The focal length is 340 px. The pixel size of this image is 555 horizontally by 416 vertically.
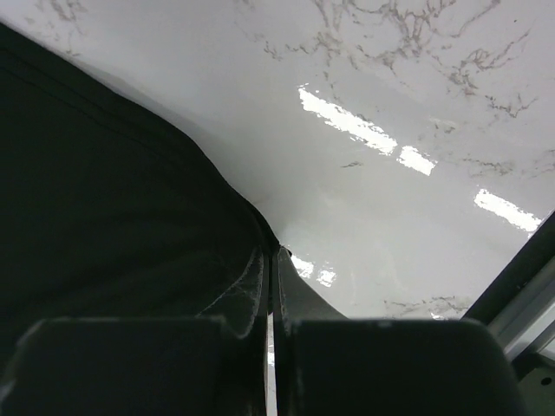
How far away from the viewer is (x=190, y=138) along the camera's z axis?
149 millimetres

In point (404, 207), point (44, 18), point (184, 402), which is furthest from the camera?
point (404, 207)

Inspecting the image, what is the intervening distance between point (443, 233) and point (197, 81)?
0.452ft

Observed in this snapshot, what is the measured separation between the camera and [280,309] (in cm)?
8.3

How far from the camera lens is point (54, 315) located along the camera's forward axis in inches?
6.66

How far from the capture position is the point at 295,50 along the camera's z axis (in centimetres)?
13.7

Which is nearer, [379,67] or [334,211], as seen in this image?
[379,67]

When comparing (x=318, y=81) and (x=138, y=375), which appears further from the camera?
(x=318, y=81)

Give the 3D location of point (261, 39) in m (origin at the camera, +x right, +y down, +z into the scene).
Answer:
(-0.006, -0.068, 0.135)

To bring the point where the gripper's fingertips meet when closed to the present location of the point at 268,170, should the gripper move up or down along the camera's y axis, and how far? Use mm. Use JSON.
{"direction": "up", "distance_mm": 38}

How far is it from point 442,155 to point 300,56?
7.9cm

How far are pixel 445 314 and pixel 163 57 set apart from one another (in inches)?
7.62

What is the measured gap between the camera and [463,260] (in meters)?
0.177

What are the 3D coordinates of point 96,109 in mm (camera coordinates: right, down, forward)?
(-76, -42, 142)

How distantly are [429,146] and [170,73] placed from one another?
0.118 meters

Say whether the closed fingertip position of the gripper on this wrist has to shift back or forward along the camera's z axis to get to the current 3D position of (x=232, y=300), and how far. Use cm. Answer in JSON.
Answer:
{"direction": "back", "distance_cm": 6.0}

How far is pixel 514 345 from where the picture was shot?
0.200 m

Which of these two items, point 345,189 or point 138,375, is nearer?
point 138,375

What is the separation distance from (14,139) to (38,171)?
0.051ft

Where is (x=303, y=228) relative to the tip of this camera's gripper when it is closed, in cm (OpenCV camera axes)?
(1.6, -1.1, 1.8)

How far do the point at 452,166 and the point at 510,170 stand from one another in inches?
1.14

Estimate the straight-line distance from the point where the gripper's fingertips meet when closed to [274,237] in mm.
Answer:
21

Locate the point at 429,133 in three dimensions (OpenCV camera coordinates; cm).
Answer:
(6.9, -3.4, 15.1)

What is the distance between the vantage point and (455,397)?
0.098 ft

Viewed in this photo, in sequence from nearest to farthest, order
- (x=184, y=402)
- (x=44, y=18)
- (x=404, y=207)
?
(x=184, y=402) < (x=44, y=18) < (x=404, y=207)

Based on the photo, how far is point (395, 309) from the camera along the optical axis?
18.7 centimetres

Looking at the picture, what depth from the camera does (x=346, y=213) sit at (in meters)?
0.165
